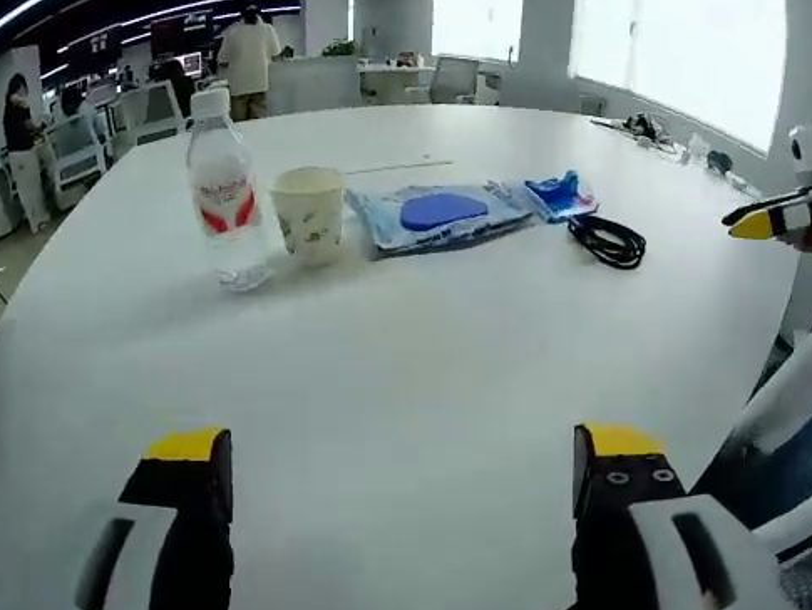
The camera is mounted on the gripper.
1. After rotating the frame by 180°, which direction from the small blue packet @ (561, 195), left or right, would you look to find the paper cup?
right
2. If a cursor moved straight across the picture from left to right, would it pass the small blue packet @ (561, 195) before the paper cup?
no
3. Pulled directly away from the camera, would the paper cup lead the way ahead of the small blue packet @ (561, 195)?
no
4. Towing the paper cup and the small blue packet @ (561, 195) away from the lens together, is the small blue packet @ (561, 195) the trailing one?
no
